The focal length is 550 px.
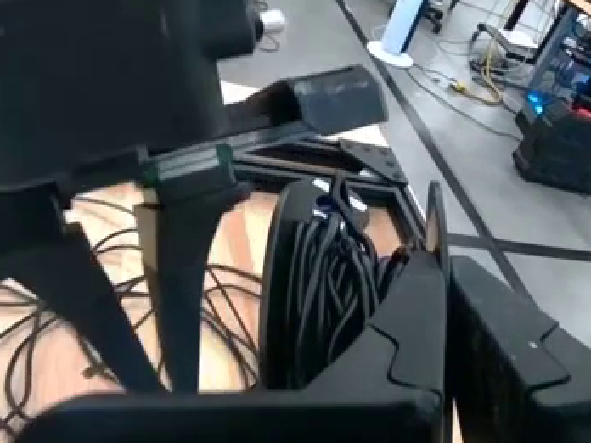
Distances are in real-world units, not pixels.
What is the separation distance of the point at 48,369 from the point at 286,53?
262.5 cm

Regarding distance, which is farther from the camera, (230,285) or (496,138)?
(496,138)

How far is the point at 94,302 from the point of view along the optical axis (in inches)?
6.58

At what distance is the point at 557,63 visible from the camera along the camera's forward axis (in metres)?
3.19

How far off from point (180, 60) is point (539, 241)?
2.27 meters

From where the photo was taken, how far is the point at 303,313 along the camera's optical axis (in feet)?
0.40

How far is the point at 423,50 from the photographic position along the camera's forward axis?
11.399 feet

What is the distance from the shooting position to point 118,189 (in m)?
0.43

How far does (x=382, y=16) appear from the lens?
3777 mm

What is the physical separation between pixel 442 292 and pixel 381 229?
40.9 cm

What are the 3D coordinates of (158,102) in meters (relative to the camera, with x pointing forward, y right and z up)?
(0.115, -0.027, 0.024)

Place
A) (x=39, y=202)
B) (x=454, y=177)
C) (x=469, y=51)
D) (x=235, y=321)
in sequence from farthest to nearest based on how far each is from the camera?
(x=469, y=51) > (x=454, y=177) > (x=235, y=321) > (x=39, y=202)

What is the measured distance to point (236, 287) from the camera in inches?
15.39

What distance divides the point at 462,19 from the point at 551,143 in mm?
2109

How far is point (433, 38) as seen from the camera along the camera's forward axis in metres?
3.76

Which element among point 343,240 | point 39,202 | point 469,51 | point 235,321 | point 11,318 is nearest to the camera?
point 343,240

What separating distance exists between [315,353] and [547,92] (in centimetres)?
346.6

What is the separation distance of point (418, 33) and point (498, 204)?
1.94 meters

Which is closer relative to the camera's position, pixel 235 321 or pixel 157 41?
pixel 157 41

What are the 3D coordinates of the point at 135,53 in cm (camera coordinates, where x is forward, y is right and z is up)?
(11.0, -3.0, 3.3)

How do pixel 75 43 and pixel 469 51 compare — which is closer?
pixel 75 43

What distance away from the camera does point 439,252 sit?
0.10 metres

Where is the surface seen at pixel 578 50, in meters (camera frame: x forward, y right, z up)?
(2.955, 1.669, 1.014)
